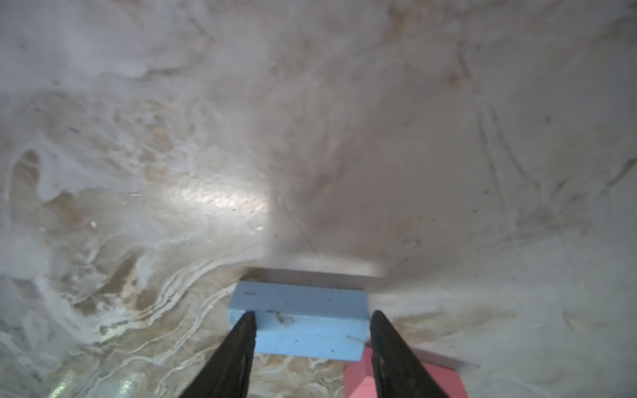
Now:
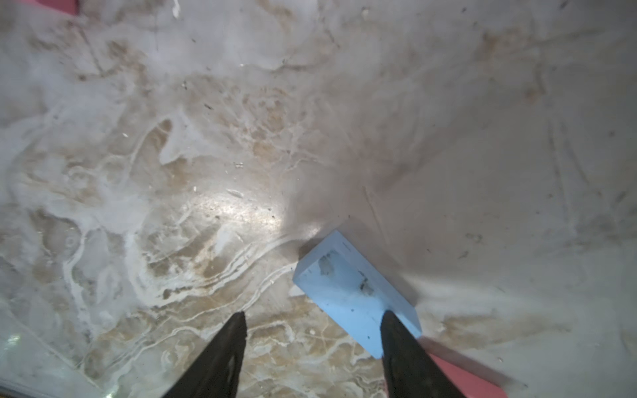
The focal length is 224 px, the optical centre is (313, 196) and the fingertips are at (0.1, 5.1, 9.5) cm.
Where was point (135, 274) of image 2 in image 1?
[62, 316]
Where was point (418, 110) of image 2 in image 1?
[326, 111]
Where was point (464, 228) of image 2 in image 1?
[400, 234]
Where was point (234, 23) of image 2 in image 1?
[70, 21]
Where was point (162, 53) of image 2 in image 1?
out of view
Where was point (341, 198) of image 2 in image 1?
[261, 218]
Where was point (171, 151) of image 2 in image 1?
[49, 186]
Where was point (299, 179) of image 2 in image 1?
[208, 202]
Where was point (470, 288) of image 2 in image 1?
[415, 289]
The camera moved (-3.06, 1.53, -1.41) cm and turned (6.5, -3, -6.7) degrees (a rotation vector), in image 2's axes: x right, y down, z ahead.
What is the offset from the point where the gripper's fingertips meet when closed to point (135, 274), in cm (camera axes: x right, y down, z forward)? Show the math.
Match in image 1: (62, 316)
Lens distortion: small
With the camera's turn undone = (62, 316) rotated by (-6.5, 3, 6.7) degrees = (60, 312)
Disparity in x = 60 - 135 = -75 px
Pixels from centre = 60 - 313 = -253 px
Depth = (focal length * move right - pixels from centre * move ahead) / disparity = (224 * (-3.06) - (-253) * (-1.41)) / (-75) = (-685.44 - 356.73) / (-75) = -1042.17 / (-75) = 13.9 cm
Right of the camera ~ -11.1 cm
Down from the camera ~ 4.5 cm
Offset = (right, down, depth) - fingertips = (-11.1, 4.5, 13.9) - (0.1, 5.1, 9.5) = (-11.2, -0.6, 4.4) cm
Would closing now pinch that exact spot? no
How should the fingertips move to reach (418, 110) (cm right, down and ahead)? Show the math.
Match in image 1: (326, 111)
Lens distortion: small
With the camera's turn undone = (326, 111) rotated by (-6.5, 3, 6.7) degrees = (345, 141)
Disparity in x = 345 - 418 = -73 px
Pixels from centre = 345 - 313 = 32 px
Depth = (focal length * move right - pixels from centre * move ahead) / disparity = (224 * (-3.06) - 32 * (-1.41)) / (-73) = (-685.44 - (-45.12)) / (-73) = -640.32 / (-73) = 8.8 cm
Right of the camera ~ 4.1 cm
Down from the camera ~ -3.2 cm
Offset = (right, down, depth) - fingertips = (4.1, -3.2, 8.8) - (0.1, 5.1, 9.5) = (4.0, -8.3, -0.7) cm
Would closing now pinch that exact spot? no
